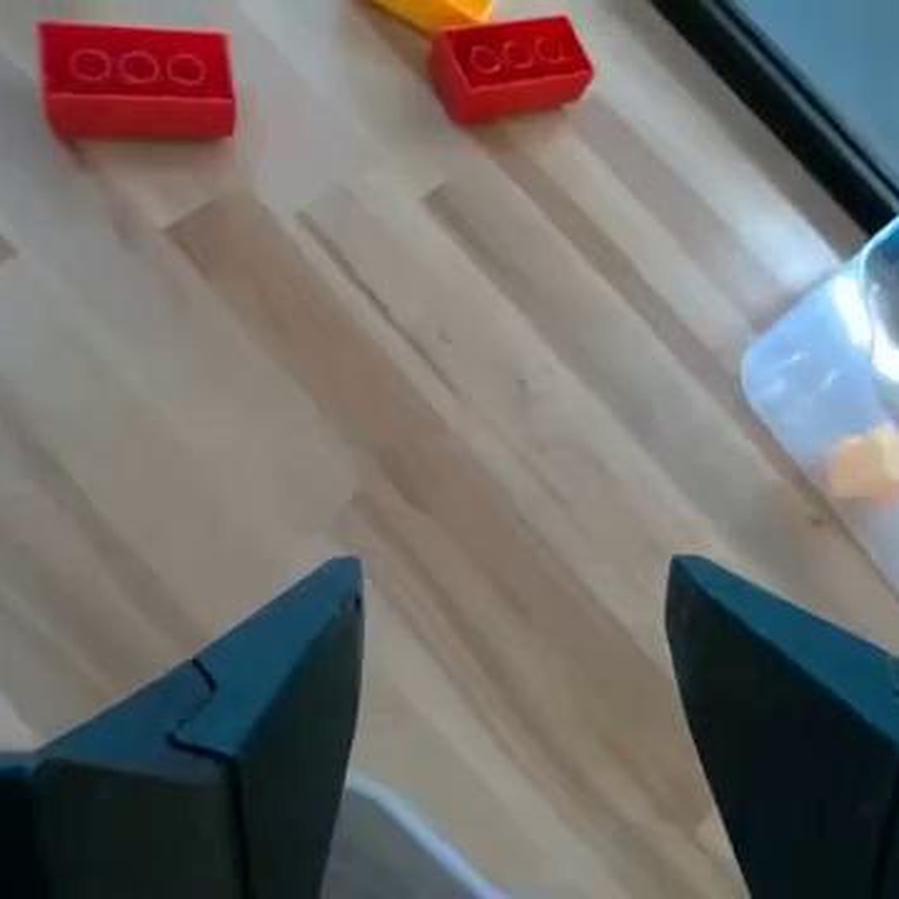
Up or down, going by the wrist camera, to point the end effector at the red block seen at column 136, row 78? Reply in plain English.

Up from the camera's view.

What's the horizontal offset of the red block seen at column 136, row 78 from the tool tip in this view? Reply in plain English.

I'd say 122 millimeters to the left.

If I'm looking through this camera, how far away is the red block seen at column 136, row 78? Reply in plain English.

286 millimeters.

